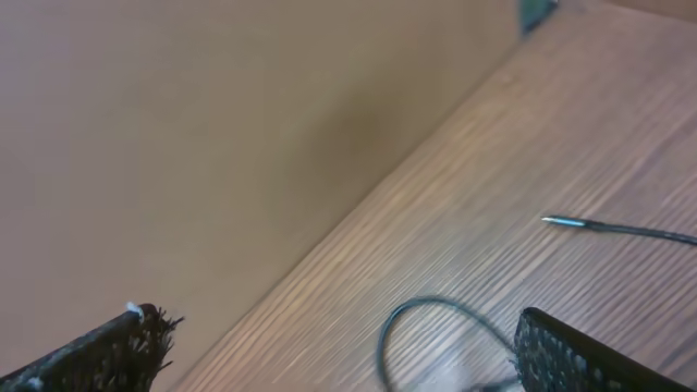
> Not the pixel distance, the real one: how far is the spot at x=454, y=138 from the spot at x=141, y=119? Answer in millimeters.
287 mm
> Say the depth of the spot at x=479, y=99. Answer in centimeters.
37.7 cm
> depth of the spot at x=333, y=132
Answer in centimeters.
33.1 cm
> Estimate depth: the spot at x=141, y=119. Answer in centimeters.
23.9 cm
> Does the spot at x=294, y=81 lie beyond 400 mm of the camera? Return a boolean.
false
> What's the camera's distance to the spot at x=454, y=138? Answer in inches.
14.6 in
